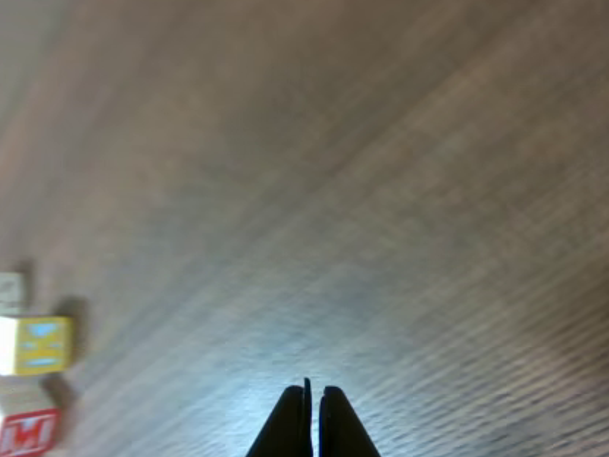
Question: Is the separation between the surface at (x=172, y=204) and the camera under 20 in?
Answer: Yes.

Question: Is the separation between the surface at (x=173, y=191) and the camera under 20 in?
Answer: Yes.

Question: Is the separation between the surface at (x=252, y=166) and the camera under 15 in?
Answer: Yes.

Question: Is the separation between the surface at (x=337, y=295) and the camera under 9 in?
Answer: Yes.

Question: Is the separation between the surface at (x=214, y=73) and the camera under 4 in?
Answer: No.

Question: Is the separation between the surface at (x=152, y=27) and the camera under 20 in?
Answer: Yes.

